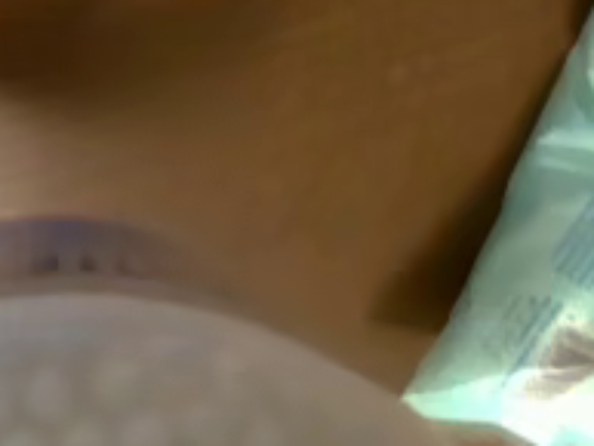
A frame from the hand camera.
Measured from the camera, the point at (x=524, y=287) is 25.4cm away.
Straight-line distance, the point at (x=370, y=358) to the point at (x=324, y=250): 3.7cm.
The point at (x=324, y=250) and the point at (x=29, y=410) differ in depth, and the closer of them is the point at (x=29, y=410).
